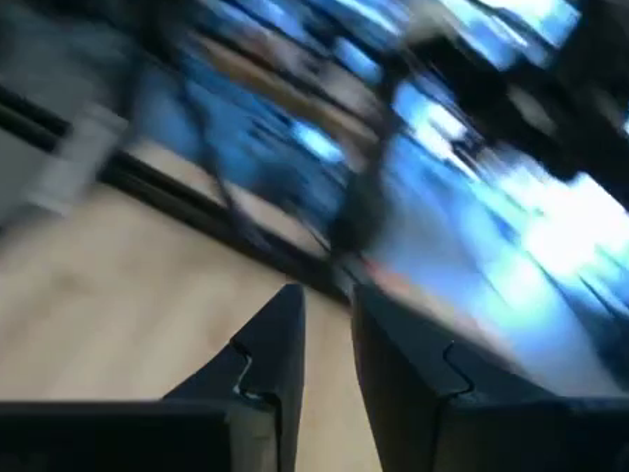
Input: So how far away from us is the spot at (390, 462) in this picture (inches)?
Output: 3.3 in.
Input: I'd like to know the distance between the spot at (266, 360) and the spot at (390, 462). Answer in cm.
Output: 3.4 cm.
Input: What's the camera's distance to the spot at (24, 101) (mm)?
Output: 673 mm.
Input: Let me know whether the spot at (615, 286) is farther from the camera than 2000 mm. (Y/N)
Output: Y.
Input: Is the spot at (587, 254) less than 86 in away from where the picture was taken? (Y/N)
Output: N.
